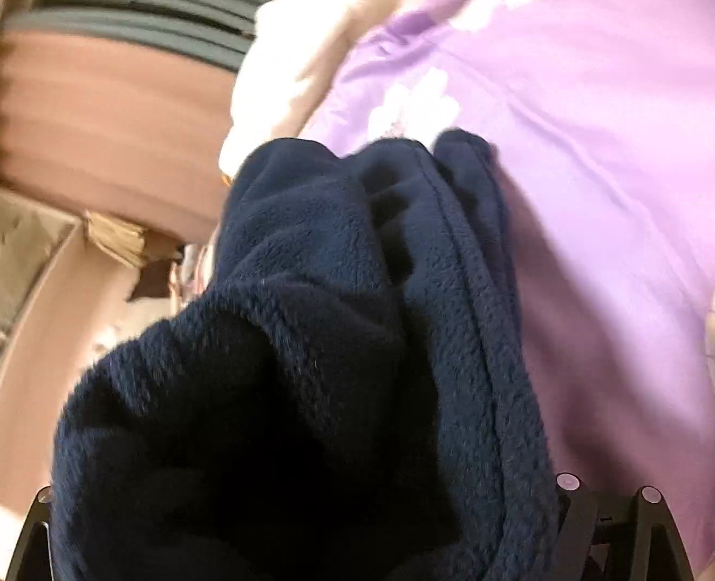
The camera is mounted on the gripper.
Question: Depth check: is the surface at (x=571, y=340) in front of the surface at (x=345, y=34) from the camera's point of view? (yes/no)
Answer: Yes

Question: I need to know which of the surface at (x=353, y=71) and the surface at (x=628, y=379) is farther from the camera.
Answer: The surface at (x=353, y=71)

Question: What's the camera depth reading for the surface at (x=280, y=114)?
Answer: 48.3 cm

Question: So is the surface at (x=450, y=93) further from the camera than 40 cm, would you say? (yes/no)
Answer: No

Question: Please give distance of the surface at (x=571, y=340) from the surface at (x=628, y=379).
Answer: 2.8 cm

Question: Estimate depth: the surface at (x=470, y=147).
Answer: 15.6 cm

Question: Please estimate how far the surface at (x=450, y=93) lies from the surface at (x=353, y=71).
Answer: 17.9 cm

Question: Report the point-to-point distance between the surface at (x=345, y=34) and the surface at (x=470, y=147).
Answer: 35.6 cm

